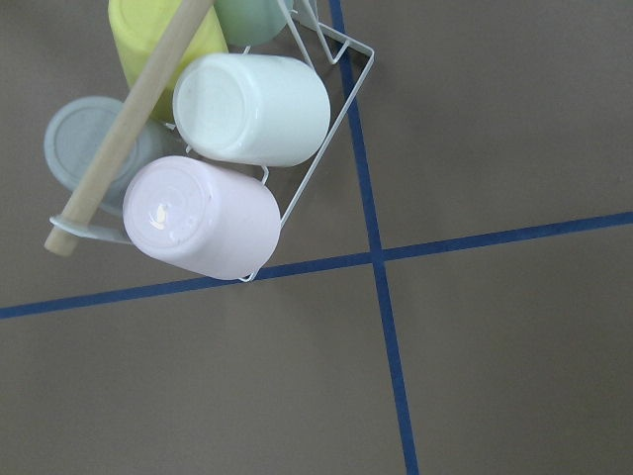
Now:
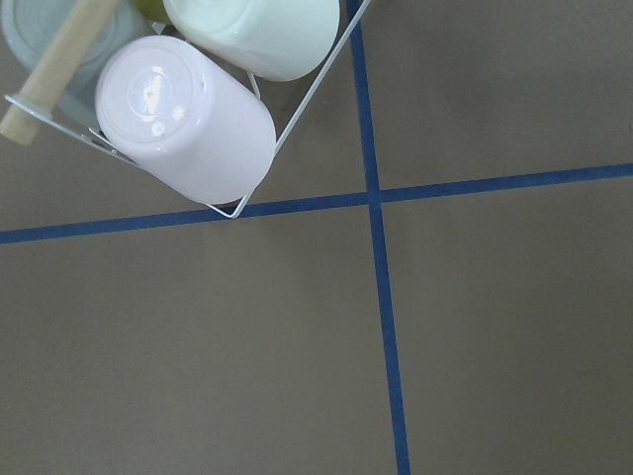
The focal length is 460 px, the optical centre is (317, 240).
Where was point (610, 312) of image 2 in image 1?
[611, 356]
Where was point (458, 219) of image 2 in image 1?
[457, 273]
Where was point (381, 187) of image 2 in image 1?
[383, 247]
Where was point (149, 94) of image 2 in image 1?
[166, 207]
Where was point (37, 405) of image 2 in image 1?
[81, 457]
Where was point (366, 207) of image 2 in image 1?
[370, 265]
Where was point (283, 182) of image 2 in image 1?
[293, 246]
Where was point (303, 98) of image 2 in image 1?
[307, 169]
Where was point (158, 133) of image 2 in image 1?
[175, 239]
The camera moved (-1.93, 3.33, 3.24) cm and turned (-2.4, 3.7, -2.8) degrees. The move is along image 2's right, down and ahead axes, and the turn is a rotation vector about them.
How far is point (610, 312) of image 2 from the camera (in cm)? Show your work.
In image 1: (611, 356)
Lens distortion: small
Without the rotation = (611, 356) rotated by (2.4, -3.7, 2.8) degrees = (563, 345)
Shift in x = 563 − 610 = -47 px
Pixels from centre = 563 − 317 = 246 px
Depth = (focal length × move right − pixels from centre × move ahead) ÷ shift = (460 × (-1.93) − 246 × 3.24) ÷ (-47) = (-887.8 − 797.04) ÷ (-47) = -1684.84 ÷ (-47) = 35.8 cm
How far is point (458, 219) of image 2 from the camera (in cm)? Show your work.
In image 1: (457, 273)
Lens distortion: small
Without the rotation = (457, 273) rotated by (2.4, -3.7, 2.8) degrees = (424, 259)
Shift in y = 259 − 219 = 40 px
Pixels from centre = 259 − 240 = 19 px
Depth = (focal length × move down − pixels from centre × move ahead) ÷ shift = (460 × 3.33 − 19 × 3.24) ÷ 40 = (1531.8 − 61.56) ÷ 40 = 1470.24 ÷ 40 = 36.8 cm
